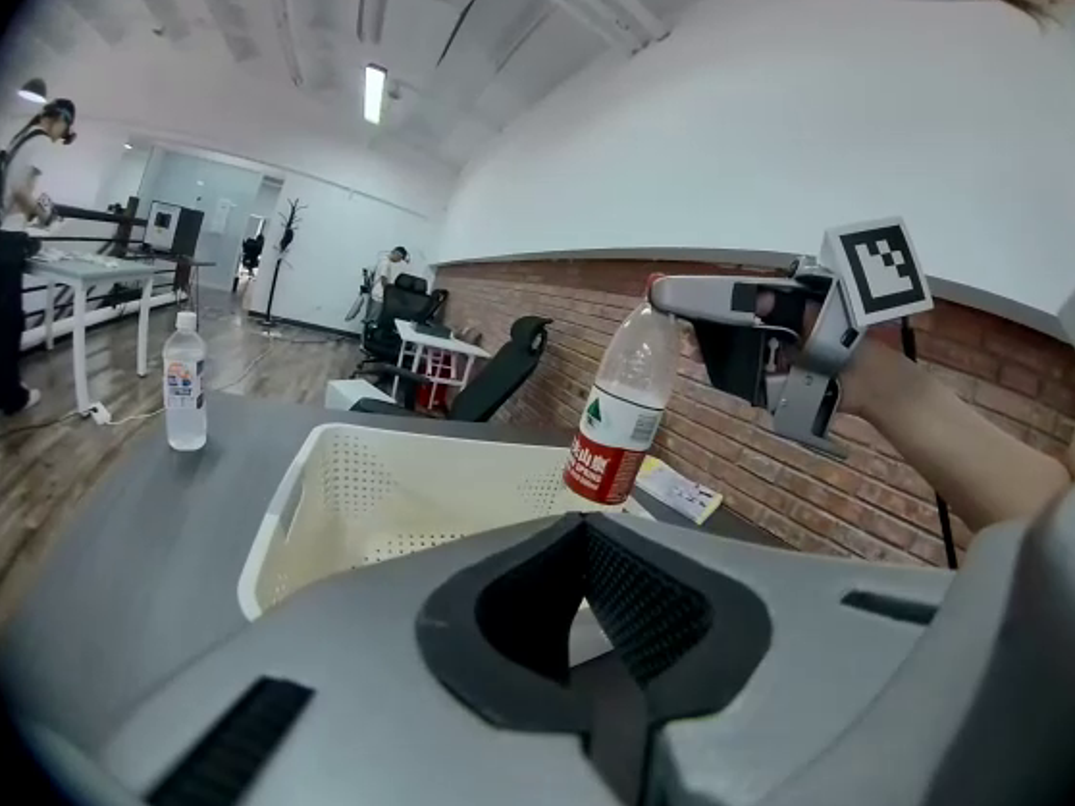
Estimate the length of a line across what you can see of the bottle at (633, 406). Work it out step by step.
Real size ~ 6.1 cm
Endpoints: (590, 392), (661, 416)
Size in the image = sqrt((661 - 590)**2 + (416 - 392)**2) = 75 px
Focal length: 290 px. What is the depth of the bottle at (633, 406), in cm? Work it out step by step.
Distance = focal length * real size / size in the image = 290 * 6.1 / 75 = 23.6 cm
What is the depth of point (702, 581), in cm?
6.1
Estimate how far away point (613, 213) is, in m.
1.089
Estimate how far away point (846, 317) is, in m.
0.137
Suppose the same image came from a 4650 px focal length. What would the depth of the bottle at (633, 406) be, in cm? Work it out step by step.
Distance = focal length * real size / size in the image = 4650 * 6.1 / 75 = 378.2 cm
